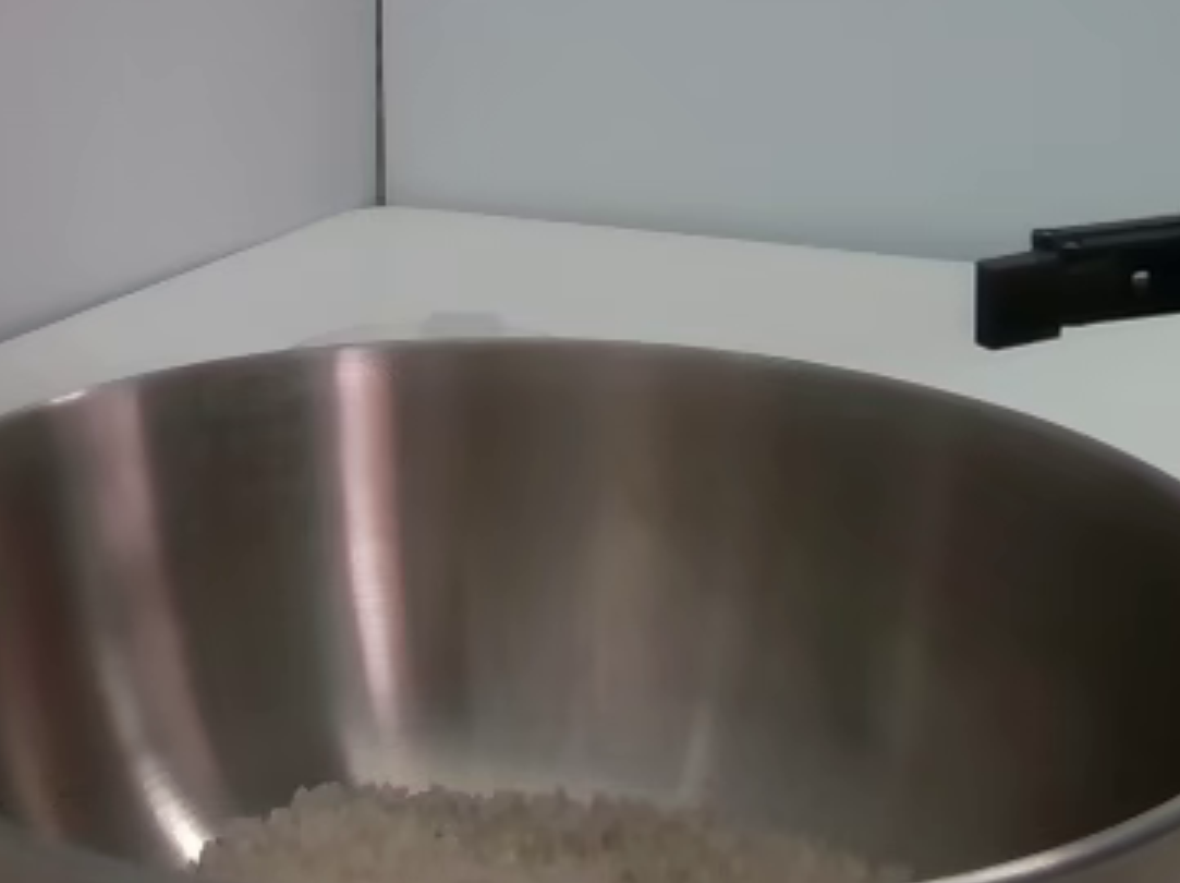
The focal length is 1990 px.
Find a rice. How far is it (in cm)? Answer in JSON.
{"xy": [537, 851], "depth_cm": 38.1}
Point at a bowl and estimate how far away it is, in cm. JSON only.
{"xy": [439, 557], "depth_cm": 41.1}
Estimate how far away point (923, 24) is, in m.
0.84
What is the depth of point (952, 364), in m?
0.70
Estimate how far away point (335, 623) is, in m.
0.41
